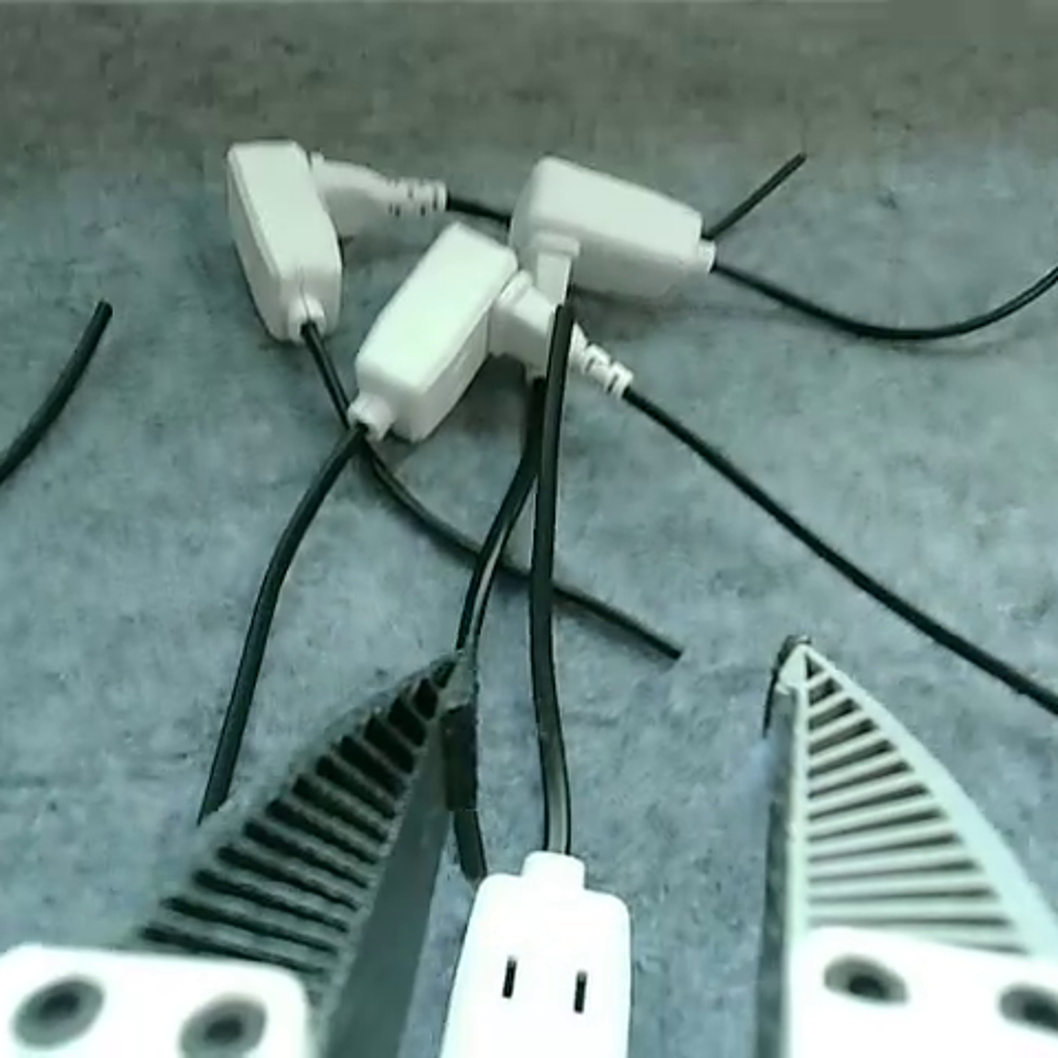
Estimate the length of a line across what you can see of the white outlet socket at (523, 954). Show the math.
Actual size: about 2.9 cm
Opposite edges: (461, 954), (629, 954)
Size in pixels = 629 - 461 = 168 px
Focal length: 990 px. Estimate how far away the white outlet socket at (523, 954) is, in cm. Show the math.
Depth = focal length * actual size / size in pixels = 990 * 2.9 / 168 = 17.1 cm
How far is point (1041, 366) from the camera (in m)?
0.298
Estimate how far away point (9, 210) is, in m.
0.297
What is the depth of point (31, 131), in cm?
31.9
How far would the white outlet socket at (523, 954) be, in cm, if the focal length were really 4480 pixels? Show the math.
Depth = focal length * actual size / size in pixels = 4480 * 2.9 / 168 = 77.3 cm
